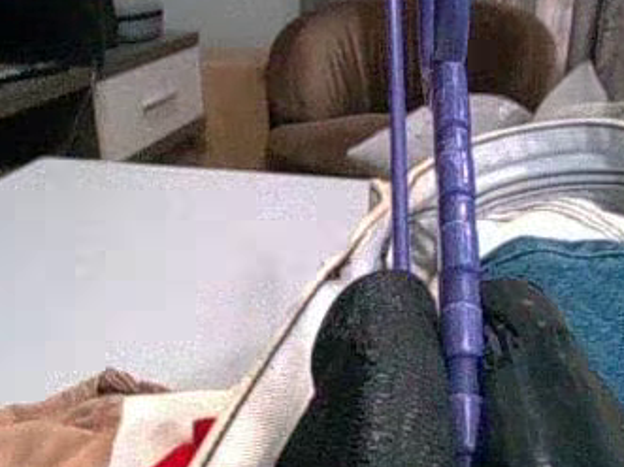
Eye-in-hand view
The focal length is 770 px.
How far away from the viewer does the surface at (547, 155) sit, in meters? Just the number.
0.291
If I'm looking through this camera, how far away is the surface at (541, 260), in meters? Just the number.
0.182
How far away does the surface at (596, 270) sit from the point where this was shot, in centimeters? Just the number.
17.8
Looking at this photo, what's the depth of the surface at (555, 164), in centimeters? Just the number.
29.0
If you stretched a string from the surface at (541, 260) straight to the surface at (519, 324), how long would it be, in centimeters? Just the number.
10.6
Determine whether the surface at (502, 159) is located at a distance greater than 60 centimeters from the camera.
No
